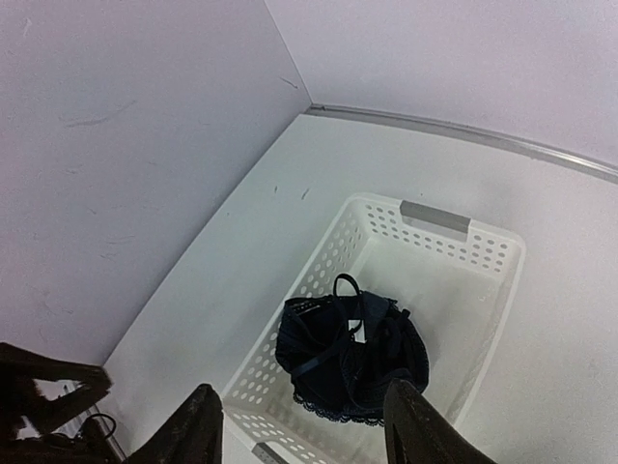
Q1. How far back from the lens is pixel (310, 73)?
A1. 648mm

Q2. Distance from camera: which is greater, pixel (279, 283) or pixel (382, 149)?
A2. Pixel (382, 149)

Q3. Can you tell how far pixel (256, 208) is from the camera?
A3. 565mm

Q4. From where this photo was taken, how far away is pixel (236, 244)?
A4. 536mm

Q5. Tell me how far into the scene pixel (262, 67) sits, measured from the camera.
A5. 590mm

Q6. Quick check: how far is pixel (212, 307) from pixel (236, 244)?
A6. 113mm

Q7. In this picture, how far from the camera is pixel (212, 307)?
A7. 477mm

